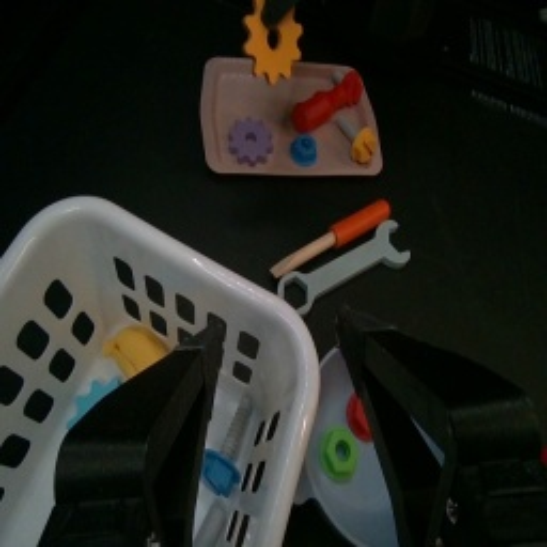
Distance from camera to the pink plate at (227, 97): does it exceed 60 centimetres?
No.
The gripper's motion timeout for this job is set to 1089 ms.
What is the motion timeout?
1089 ms
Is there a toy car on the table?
No, there isn't.
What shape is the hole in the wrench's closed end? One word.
Hexagon
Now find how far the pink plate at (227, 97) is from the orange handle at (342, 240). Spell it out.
Nineteen centimetres.
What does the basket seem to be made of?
The basket seems to be made of white plastic.
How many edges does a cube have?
A cube has twelve edges.
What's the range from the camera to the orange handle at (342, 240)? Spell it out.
Thirty-three centimetres.
